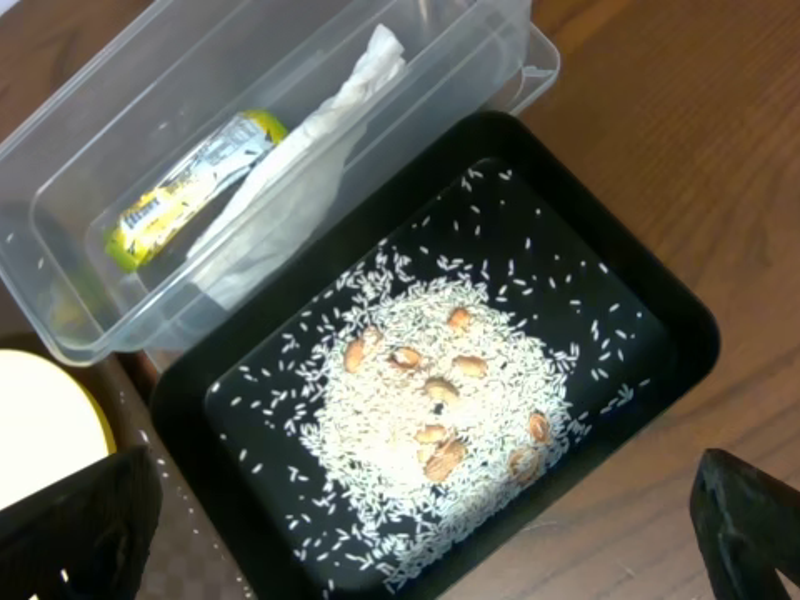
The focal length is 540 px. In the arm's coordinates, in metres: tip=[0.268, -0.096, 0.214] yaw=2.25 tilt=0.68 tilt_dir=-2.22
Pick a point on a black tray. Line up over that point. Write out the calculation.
Black tray: at (484, 182)
Going straight down, the gripper lands at: (492, 445)
Offset right in the picture ≈ -0.001 m
Offset up in the picture ≈ 0.158 m
Picture right, in the arm's axes = (cos(yaw), sin(yaw)) = (cos(2.25), sin(2.25)) = (-0.628, 0.778)
Picture up, in the arm's axes = (-sin(yaw), cos(yaw)) = (-0.778, -0.628)
Move = offset right · picture right + offset up · picture up = -0.001 · (-0.628, 0.778) + 0.158 · (-0.778, -0.628) = (-0.122, -0.100) m
Goal = tip + move = (0.268, -0.096) + (-0.122, -0.100) = (0.146, -0.196) m
Length of the move = √((-0.122)² + (-0.100)²) = 0.158 m
Already lined up (within 0.02 m)? 0.158 ≥ 0.02, so no
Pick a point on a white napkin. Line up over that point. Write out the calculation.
White napkin: at (274, 234)
Going straight down, the gripper lands at: (492, 445)
Offset right in the picture ≈ -0.117 m
Offset up in the picture ≈ 0.115 m
Picture right, in the arm's axes = (cos(yaw), sin(yaw)) = (cos(2.25), sin(2.25)) = (-0.628, 0.778)
Picture up, in the arm's axes = (-sin(yaw), cos(yaw)) = (-0.778, -0.628)
Move = offset right · picture right + offset up · picture up = -0.117 · (-0.628, 0.778) + 0.115 · (-0.778, -0.628) = (-0.016, -0.163) m
Goal = tip + move = (0.268, -0.096) + (-0.016, -0.163) = (0.252, -0.259) m
Length of the move = √((-0.016)² + (-0.163)²) = 0.164 m
Already lined up (within 0.02 m)? 0.164 ≥ 0.02, so no
